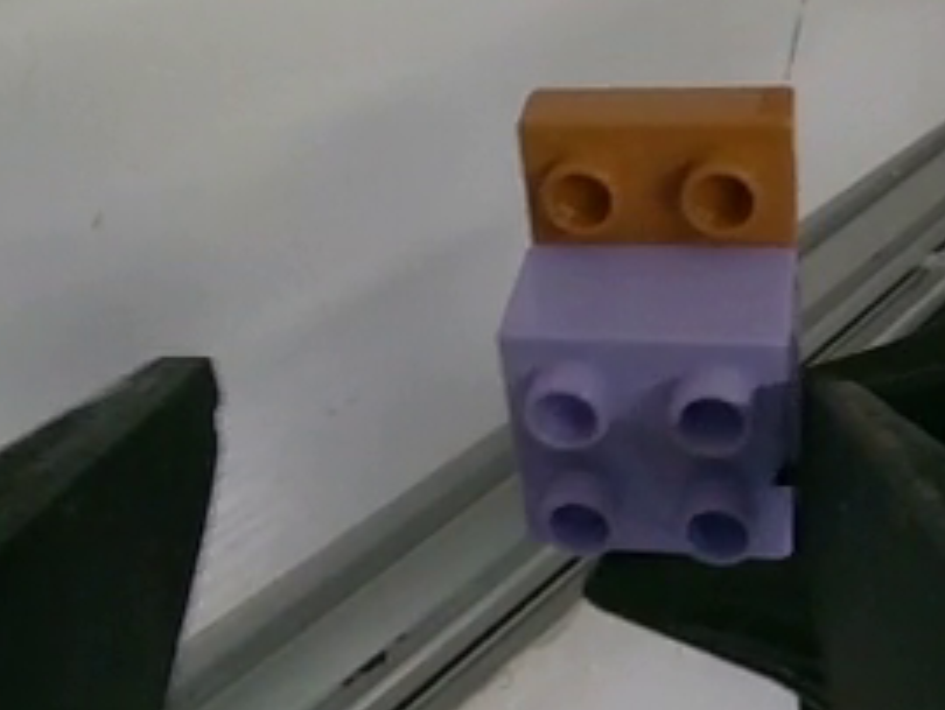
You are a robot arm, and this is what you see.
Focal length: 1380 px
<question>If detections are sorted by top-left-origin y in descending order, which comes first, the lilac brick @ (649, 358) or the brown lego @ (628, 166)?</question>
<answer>The lilac brick.</answer>
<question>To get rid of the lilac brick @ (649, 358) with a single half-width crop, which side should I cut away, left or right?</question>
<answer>Right.</answer>
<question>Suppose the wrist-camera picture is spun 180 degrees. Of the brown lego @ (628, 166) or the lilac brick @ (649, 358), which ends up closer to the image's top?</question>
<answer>The lilac brick.</answer>
